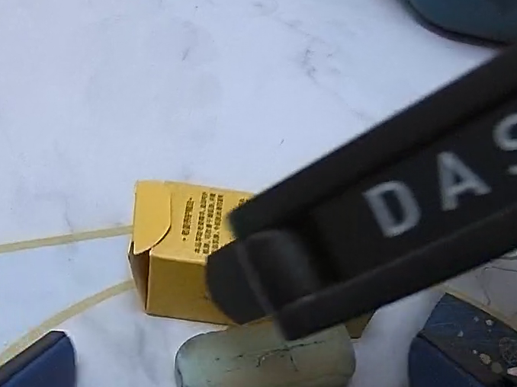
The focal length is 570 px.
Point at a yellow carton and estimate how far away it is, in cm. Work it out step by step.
Location: (178, 219)
Edges: (174, 317), (194, 185)
Size in the image = √((194 - 174)² + (317 - 185)²) = 134 px
Physical size ≈ 4.1 cm
Depth = focal length × physical size / size in the image = 570 × 4.1 / 134 = 17.4 cm
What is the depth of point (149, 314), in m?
0.177
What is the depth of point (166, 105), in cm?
25.4
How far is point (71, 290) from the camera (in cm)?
17.8
